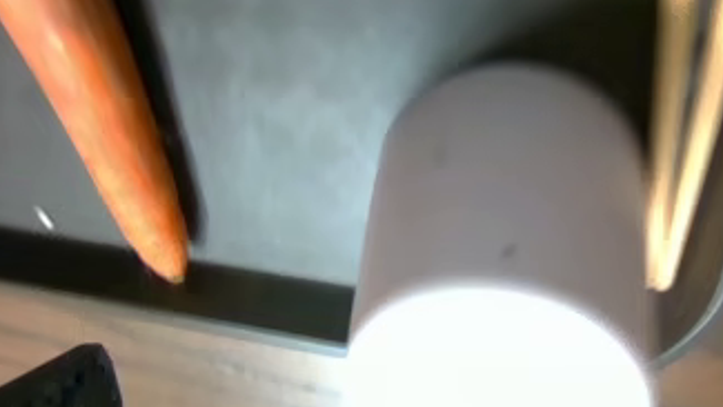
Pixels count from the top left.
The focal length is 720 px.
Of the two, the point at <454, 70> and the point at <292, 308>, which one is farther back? The point at <292, 308>
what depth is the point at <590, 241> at 13.2 centimetres
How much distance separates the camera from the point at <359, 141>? 20.6 centimetres
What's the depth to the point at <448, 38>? 18.6 centimetres
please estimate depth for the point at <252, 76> 20.4 centimetres
